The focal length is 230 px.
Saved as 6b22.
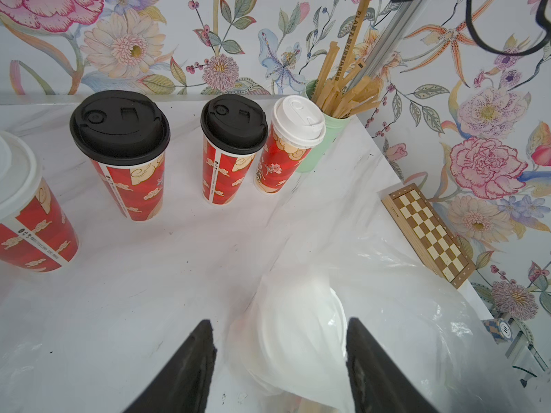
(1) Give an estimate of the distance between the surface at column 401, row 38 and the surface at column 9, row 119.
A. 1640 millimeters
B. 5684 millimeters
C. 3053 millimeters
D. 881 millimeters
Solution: D. 881 millimeters
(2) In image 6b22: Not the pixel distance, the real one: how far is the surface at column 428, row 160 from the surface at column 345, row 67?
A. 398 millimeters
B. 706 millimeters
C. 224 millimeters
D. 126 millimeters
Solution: A. 398 millimeters
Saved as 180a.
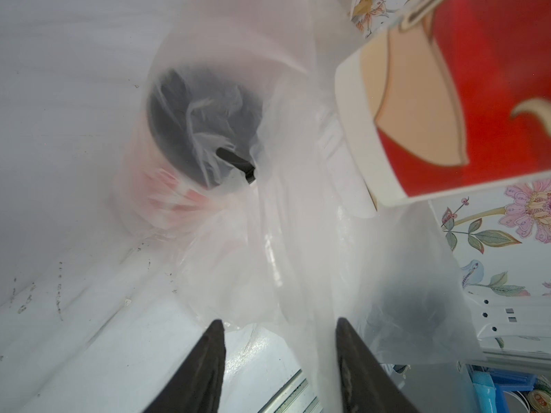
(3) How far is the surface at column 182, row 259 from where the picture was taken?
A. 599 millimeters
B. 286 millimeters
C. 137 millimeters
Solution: B. 286 millimeters
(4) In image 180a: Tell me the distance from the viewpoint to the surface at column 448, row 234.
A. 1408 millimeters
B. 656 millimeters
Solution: B. 656 millimeters
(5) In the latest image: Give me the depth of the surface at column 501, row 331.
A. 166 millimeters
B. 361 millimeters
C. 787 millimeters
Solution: B. 361 millimeters
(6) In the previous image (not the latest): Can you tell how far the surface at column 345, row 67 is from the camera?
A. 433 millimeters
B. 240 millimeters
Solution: A. 433 millimeters
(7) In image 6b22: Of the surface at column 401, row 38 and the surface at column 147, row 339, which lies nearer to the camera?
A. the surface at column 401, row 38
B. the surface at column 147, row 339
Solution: B. the surface at column 147, row 339
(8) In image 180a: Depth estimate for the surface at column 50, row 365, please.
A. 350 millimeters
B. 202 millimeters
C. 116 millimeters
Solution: B. 202 millimeters
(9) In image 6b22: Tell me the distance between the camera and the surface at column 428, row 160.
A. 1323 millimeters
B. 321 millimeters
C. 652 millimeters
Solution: C. 652 millimeters
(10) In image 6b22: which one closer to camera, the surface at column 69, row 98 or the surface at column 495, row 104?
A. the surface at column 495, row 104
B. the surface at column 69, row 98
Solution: B. the surface at column 69, row 98
